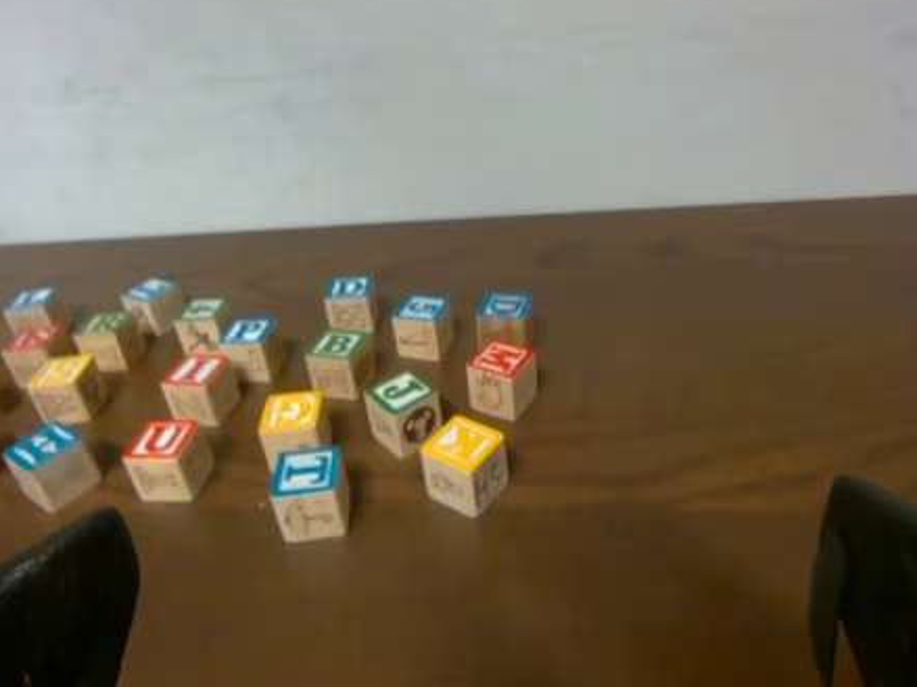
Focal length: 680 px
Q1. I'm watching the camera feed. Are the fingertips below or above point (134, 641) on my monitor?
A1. above

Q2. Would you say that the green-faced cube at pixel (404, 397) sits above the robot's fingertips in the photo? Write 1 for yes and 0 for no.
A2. 1

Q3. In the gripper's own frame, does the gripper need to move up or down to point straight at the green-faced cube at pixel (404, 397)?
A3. down

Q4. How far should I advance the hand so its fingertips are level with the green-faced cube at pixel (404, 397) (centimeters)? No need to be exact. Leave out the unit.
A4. 23

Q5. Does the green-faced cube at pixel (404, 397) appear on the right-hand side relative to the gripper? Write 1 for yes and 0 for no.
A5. 0

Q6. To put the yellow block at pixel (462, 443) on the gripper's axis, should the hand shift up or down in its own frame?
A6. down

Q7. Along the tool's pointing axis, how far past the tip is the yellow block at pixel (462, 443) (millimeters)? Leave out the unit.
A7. 194

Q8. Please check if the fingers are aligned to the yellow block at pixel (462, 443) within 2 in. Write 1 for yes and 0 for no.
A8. 0

